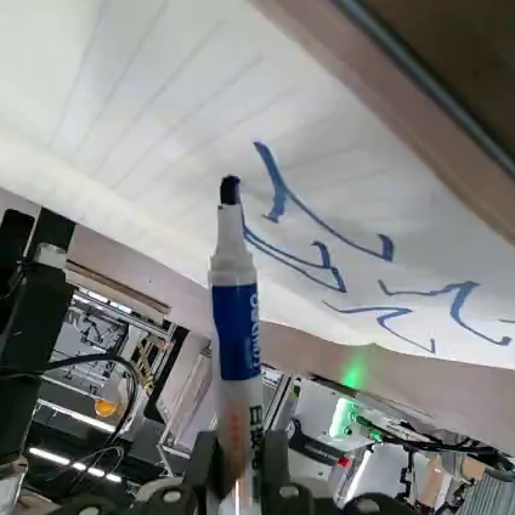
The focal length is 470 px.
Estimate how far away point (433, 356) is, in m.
0.23
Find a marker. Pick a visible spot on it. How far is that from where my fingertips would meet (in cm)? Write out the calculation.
Where the fingertips would meet: at (245, 449), depth ≈ 15.6 cm
Marker: at (233, 271), depth ≈ 12.3 cm
Ahead = object depth - fingertip depth = 12.3 - 15.6 = -3.3 cm
Right of the fingertips ≈ -0.1 cm
Down from the fingertips ≈ -5.8 cm
Distance = √(ahead² + right² + down²) = √((-3.3)² + (-0.1)² + (-5.8)²) = 6.7 cm
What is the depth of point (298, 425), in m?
0.91
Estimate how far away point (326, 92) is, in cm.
7.6
